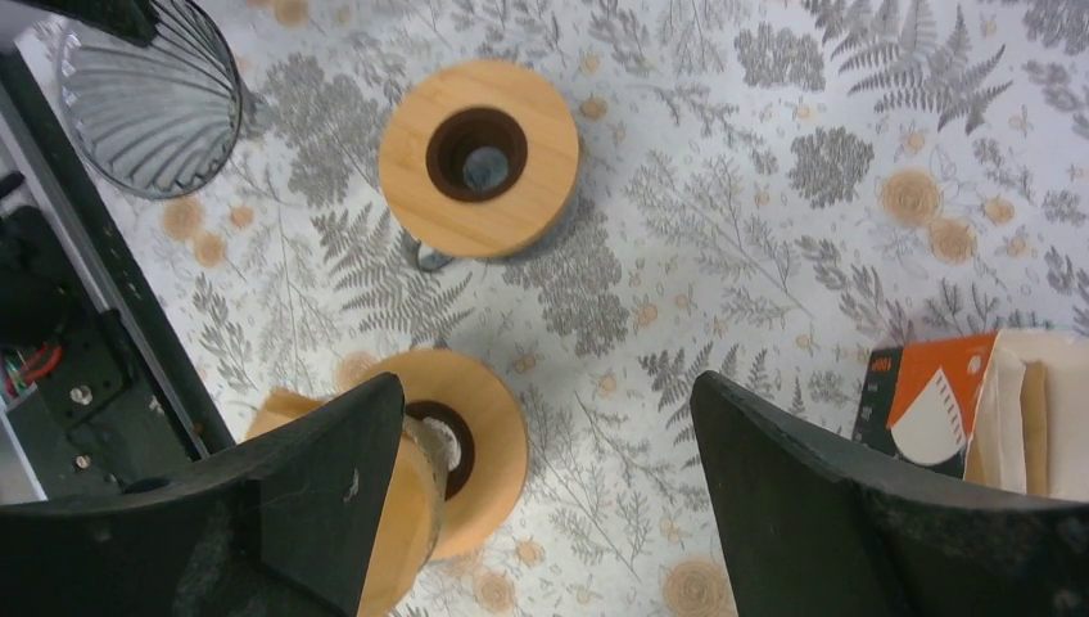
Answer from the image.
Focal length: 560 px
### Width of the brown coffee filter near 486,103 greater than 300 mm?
No

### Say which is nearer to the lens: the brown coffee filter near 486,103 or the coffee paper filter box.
The coffee paper filter box

